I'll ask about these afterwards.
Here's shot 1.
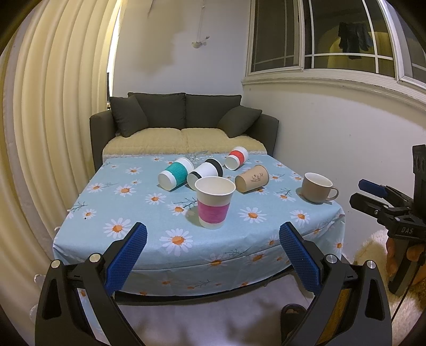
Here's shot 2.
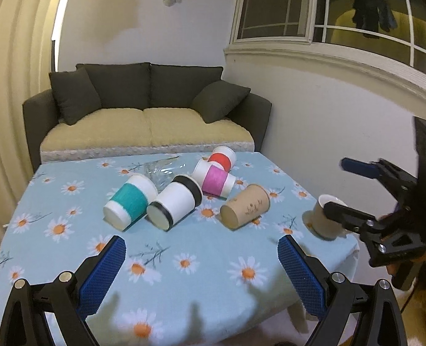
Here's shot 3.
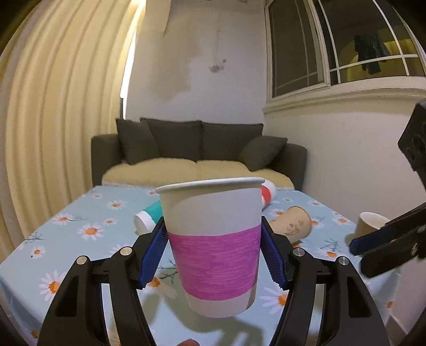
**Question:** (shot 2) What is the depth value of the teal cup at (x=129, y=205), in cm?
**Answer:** 29.4cm

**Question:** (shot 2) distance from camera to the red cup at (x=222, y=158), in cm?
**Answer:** 49.3cm

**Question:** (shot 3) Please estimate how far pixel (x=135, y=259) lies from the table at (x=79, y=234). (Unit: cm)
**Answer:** 27.5cm

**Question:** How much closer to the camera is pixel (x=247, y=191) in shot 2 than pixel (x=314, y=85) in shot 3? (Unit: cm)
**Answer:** 41.2cm

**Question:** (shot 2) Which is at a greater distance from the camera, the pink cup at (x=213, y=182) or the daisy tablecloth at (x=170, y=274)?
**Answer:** the pink cup

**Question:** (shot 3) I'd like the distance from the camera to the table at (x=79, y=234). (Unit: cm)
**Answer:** 22.5cm

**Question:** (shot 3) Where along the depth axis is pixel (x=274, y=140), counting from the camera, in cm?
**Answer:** 105.2cm

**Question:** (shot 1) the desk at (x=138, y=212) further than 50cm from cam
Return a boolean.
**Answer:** false

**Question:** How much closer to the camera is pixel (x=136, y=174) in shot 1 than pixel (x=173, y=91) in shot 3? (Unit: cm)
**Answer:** 85.9cm

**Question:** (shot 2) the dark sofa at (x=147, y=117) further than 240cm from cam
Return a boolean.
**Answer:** false

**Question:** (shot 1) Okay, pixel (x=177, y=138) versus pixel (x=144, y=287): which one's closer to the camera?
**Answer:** pixel (x=144, y=287)

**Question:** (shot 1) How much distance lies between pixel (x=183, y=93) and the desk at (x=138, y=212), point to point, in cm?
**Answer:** 133.1cm

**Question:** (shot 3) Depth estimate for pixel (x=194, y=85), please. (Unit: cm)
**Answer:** 137.7cm

